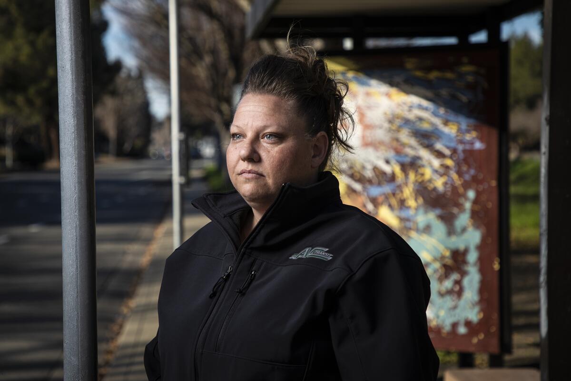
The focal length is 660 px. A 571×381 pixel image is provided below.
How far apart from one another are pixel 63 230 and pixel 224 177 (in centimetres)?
1943

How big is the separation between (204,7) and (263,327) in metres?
14.5

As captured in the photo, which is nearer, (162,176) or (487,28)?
(487,28)

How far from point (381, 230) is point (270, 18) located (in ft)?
11.7

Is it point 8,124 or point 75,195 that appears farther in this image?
point 8,124

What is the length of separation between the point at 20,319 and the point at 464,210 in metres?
4.93

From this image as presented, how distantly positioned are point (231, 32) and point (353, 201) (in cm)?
1272

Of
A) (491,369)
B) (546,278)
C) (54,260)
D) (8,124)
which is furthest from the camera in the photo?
(8,124)

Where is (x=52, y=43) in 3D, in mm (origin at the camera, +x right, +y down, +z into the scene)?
(-14550, -9170, 41219)

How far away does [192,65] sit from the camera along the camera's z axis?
22578 mm

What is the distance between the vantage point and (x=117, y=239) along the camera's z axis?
13742mm

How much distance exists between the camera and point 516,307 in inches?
298

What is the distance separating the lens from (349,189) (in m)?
5.11

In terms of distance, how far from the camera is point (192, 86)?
25.4 m

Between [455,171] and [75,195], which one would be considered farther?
[455,171]

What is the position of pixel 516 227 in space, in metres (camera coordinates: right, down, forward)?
(5.34, 0.87, 15.30)

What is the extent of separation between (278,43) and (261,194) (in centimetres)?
803

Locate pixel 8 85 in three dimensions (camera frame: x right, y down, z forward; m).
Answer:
(-16.21, -6.16, 38.59)

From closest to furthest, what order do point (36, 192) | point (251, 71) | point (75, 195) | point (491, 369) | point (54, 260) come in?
point (75, 195) < point (251, 71) < point (491, 369) < point (54, 260) < point (36, 192)

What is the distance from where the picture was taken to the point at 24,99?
41719mm

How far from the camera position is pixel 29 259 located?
10.7 m

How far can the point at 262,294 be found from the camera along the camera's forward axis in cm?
173

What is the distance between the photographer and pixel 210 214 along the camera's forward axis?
6.59 ft
